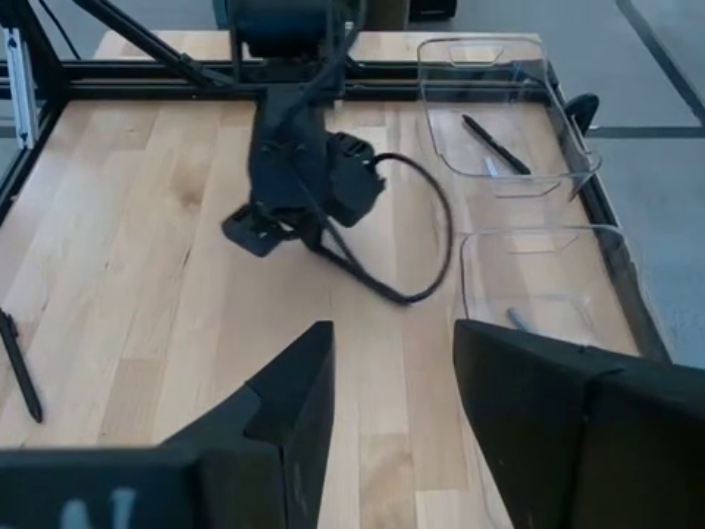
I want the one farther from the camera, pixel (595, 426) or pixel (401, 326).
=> pixel (401, 326)
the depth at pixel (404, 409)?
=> 45.0 cm
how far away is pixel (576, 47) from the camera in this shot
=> 236.7 cm
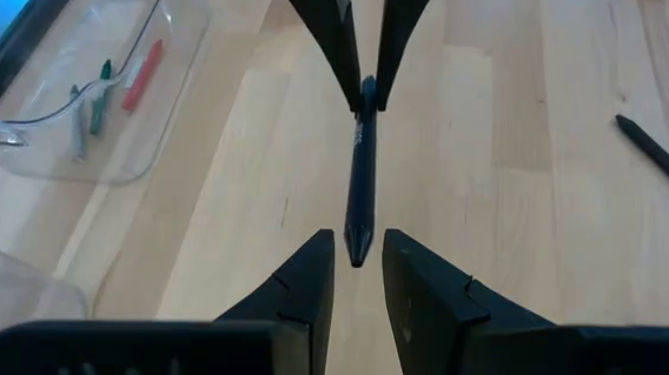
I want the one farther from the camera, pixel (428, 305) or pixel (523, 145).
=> pixel (523, 145)
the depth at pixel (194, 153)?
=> 33.6 cm
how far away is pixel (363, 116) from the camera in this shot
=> 19.0 cm
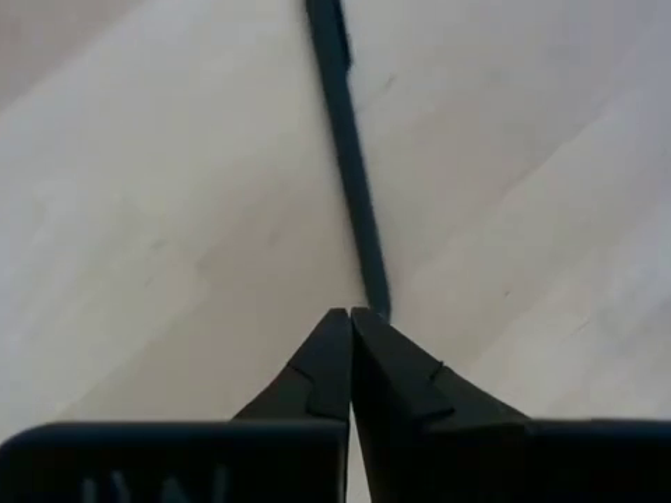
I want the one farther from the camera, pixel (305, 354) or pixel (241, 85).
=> pixel (241, 85)
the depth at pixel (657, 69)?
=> 20.5 cm
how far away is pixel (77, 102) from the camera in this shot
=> 15.0 cm
